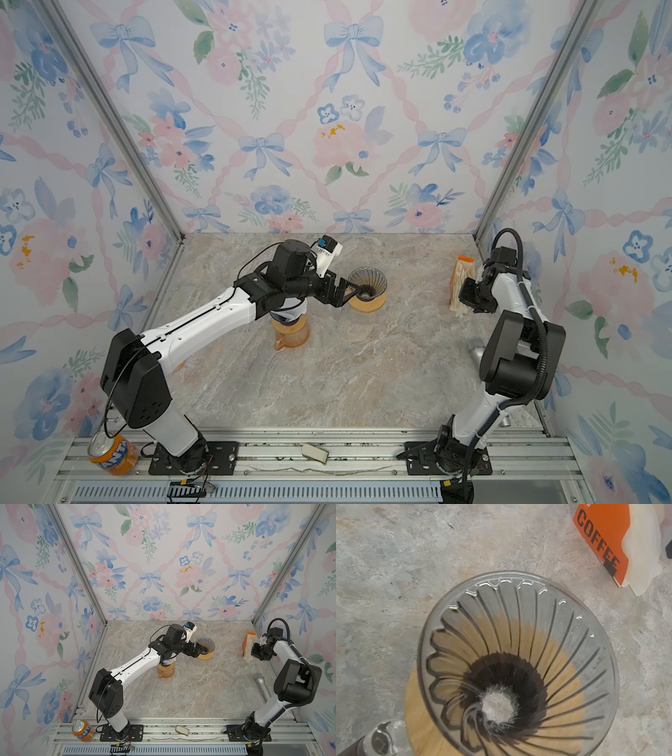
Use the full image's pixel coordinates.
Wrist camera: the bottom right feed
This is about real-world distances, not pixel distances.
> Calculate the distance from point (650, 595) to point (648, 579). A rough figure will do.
2 inches
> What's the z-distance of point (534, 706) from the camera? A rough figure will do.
9 inches
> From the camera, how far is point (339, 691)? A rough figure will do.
13 inches
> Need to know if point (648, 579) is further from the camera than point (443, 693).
yes
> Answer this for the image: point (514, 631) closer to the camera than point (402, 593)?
yes
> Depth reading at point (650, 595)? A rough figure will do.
19 inches
